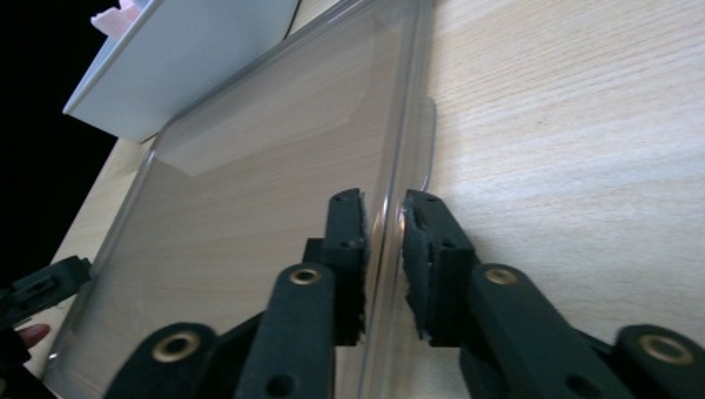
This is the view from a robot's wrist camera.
Prompt: Is the surface at column 132, row 236 nearer than 20 centimetres to the camera or not?
Response: no

Prompt: Is the surface at column 230, row 190 nearer than 42 centimetres to the camera or not?
Response: yes

Prompt: Is the surface at column 639, row 97 nearer than 5 centimetres to the camera or not?
Response: no

Prompt: Is the surface at column 468, row 132 nearer than 6.3 centimetres to the camera or not?
Response: no

Prompt: Is the surface at column 617, row 95 nearer than 6 centimetres to the camera or not?
Response: no

Prompt: Is the surface at column 509, row 185 nearer than 7 centimetres to the camera or not?
Response: no

Prompt: Find the distance between the surface at column 519, row 195 and the camera. [centimetres] Digits only.
Response: 9.8

